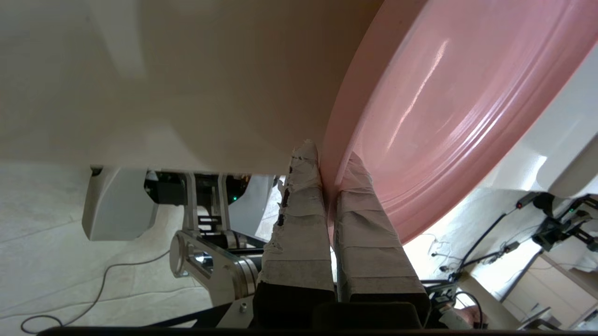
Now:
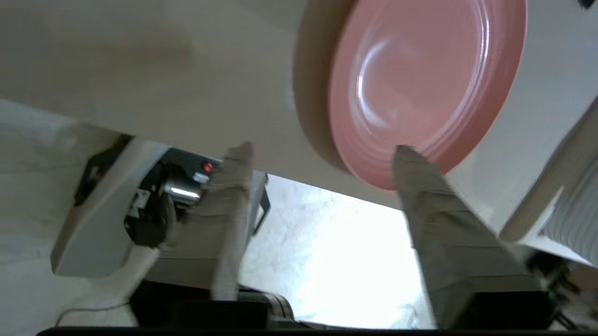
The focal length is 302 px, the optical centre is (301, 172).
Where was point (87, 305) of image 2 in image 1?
[127, 260]
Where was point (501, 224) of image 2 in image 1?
[555, 176]
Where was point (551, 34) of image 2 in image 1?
out of view
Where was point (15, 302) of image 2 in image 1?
[63, 261]
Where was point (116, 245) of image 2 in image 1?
[141, 208]
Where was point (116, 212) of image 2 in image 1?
[135, 179]
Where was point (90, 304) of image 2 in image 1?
[129, 259]
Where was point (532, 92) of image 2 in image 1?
out of view
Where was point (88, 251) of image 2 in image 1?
[116, 216]
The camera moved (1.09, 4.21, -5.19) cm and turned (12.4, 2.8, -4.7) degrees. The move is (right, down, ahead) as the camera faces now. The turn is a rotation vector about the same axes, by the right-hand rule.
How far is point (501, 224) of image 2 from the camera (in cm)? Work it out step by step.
Same point in image 1: (555, 176)
Lens distortion: small
Without the rotation = (555, 176) rotated by (-12.4, -2.8, 4.7) degrees = (535, 261)
Disparity in y = 261 - 224 = 37 px
Pixels from centre = 261 - 172 = 89 px
Depth = (focal length × move down - pixels from centre × move ahead) / disparity = (302 × 4.21 - 89 × (-5.19)) / 37 = (1271.42 - (-461.91)) / 37 = 1733.33 / 37 = 46.8 cm
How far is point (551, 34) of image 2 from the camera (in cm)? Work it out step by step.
Same point in image 1: out of view, so can't triangulate
Depth by eye ≈ 31.7 cm
